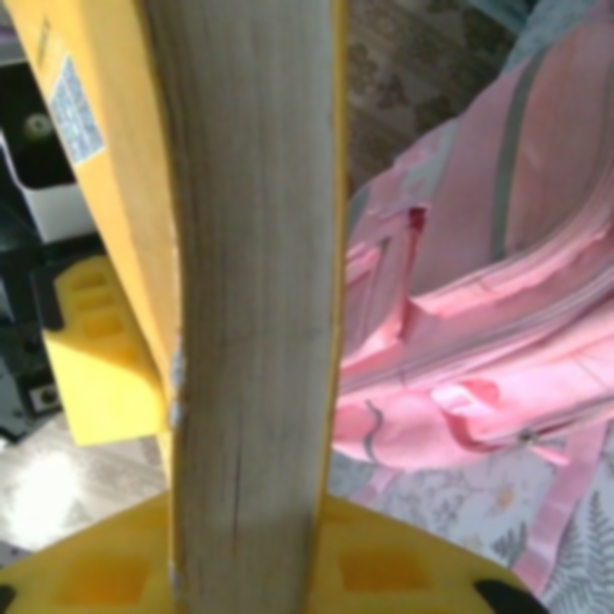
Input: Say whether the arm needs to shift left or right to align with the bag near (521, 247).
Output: right
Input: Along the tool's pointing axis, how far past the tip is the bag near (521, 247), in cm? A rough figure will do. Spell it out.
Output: twenty-two centimetres
